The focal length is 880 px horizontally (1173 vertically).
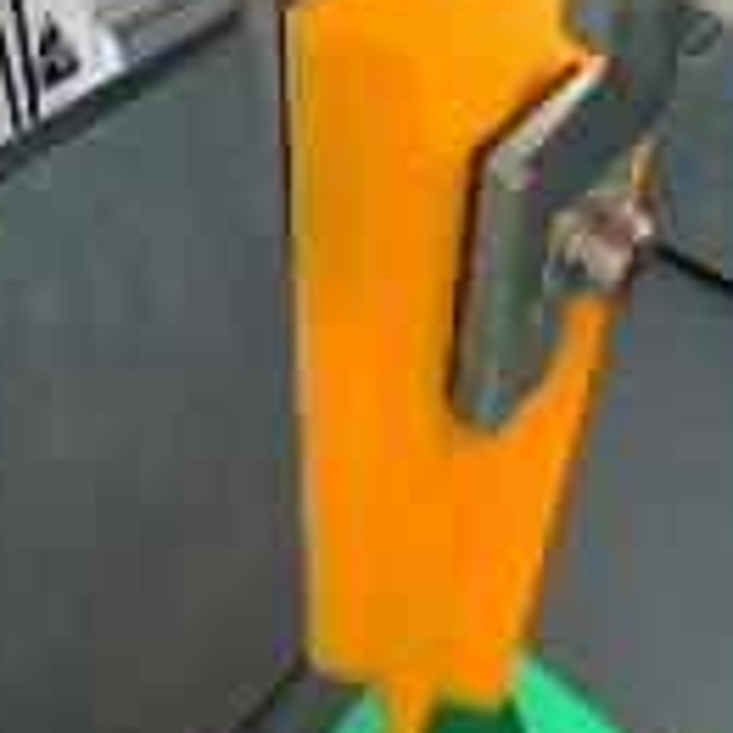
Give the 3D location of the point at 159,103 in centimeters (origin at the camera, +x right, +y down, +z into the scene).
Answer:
(-9.6, -9.1, 41.2)

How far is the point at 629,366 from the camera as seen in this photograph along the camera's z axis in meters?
0.546

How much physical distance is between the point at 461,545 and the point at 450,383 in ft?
0.136

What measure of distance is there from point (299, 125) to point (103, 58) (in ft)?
1.599

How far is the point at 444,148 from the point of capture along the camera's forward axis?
128 millimetres

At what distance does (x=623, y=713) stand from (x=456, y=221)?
315 mm

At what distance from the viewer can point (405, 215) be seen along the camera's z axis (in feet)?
0.460

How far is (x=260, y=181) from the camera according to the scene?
43.7 centimetres

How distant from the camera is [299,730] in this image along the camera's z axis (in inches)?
15.50

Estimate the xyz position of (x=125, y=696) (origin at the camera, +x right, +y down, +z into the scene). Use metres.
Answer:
(-0.101, 0.104, 0.359)

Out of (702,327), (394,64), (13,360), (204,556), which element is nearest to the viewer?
(394,64)

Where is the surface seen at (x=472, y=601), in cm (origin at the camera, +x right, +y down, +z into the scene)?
(2.3, 3.9, 19.1)

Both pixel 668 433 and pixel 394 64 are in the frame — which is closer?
pixel 394 64

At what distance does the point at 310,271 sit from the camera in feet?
0.510

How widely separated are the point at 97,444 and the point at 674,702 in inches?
10.86

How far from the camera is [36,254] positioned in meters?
0.368

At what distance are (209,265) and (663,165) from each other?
13.70 inches

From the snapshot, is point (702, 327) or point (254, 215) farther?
point (702, 327)

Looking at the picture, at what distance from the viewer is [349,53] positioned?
13.4 cm

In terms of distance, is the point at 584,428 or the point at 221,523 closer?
the point at 221,523

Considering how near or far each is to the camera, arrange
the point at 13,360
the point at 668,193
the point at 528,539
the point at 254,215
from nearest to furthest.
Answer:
the point at 528,539 < the point at 13,360 < the point at 254,215 < the point at 668,193

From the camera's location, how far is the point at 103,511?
366 mm

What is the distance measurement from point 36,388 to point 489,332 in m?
0.272
